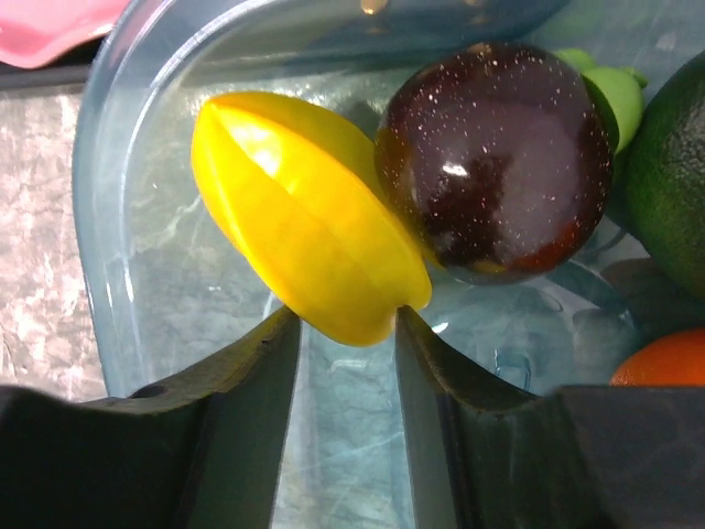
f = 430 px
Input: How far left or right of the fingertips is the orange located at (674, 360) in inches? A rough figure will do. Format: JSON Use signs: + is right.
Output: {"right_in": 4}
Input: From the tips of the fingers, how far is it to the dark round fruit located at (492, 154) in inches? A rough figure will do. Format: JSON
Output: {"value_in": 3}
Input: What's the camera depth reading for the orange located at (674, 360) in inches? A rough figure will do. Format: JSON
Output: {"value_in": 5}
